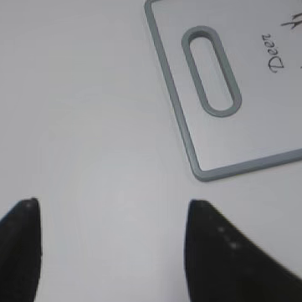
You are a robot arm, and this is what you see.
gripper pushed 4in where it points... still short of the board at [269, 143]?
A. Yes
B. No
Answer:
A.
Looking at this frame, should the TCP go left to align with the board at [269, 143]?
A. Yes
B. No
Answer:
B.
